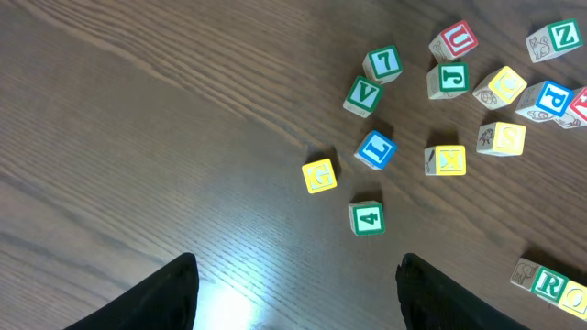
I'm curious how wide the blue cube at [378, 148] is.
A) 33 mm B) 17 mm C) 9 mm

A) 33 mm

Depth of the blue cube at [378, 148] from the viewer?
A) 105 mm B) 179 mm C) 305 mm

C) 305 mm

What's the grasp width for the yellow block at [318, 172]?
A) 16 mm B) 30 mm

B) 30 mm

